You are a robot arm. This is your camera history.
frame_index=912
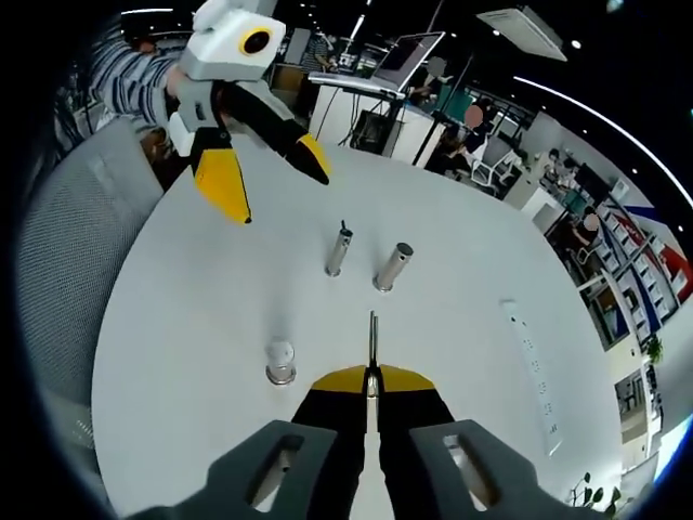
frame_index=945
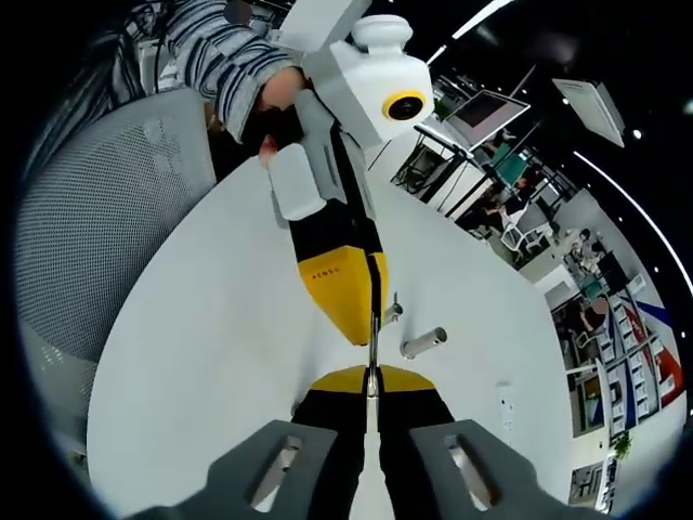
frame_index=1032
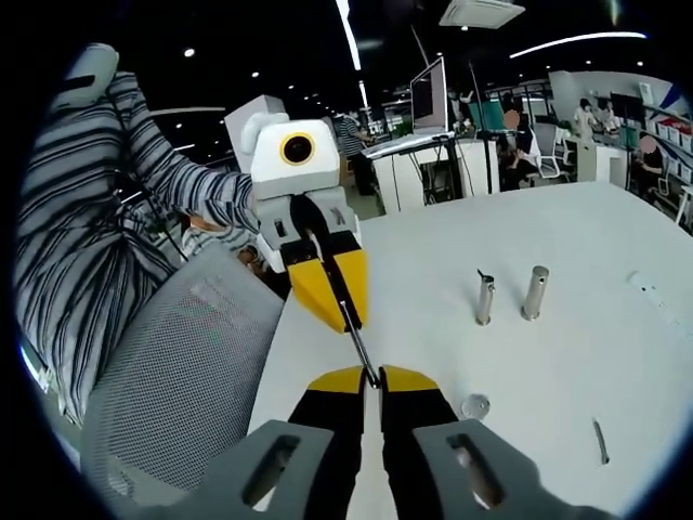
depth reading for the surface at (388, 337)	0.26 m
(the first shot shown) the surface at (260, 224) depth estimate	0.28 m
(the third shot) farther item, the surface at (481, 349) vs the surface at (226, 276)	the surface at (226, 276)
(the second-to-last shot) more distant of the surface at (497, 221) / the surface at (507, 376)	the surface at (497, 221)
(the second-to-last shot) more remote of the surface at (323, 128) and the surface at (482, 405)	the surface at (482, 405)
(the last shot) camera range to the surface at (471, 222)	0.44 m
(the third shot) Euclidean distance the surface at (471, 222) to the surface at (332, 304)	0.42 m
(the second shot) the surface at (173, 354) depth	0.15 m
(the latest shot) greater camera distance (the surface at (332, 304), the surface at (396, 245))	the surface at (396, 245)
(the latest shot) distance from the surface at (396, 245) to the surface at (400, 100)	4.82 m
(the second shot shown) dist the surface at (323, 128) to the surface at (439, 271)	0.38 m
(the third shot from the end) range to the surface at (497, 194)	3.10 m
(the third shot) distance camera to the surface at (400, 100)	3.80 m
